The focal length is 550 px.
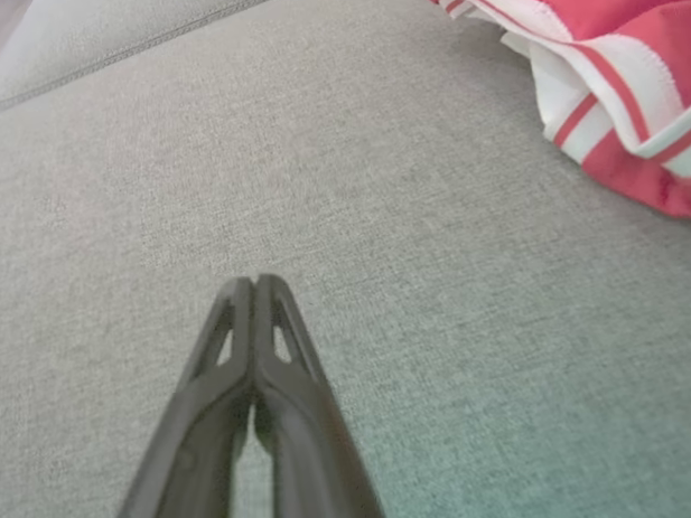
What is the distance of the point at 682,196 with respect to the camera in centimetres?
17.1

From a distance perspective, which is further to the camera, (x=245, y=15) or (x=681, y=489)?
(x=245, y=15)

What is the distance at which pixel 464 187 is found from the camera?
20.1 cm

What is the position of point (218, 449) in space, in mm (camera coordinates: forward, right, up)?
(70, -16, -25)

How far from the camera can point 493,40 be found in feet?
0.87

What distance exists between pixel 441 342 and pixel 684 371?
5.8 centimetres

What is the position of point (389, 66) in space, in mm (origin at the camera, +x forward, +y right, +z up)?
(268, 20, 92)

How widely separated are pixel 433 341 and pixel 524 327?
0.081 feet

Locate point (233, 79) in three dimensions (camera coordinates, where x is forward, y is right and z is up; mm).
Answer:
(297, -61, 99)

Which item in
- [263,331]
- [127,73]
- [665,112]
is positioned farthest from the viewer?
[127,73]

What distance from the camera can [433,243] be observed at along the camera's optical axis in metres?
0.19

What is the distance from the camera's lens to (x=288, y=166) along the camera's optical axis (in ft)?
0.75

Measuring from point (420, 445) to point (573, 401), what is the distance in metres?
0.04

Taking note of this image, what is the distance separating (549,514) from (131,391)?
119 mm

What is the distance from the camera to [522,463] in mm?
142

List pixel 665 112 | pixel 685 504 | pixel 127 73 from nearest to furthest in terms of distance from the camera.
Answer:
pixel 685 504 < pixel 665 112 < pixel 127 73

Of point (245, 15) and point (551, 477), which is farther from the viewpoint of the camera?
point (245, 15)

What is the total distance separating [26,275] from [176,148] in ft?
0.30

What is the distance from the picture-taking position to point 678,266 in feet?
0.55

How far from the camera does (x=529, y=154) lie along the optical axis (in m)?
0.21

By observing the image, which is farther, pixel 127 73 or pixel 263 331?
pixel 127 73

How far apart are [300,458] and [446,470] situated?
0.09 m

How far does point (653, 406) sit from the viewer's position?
14.6 centimetres
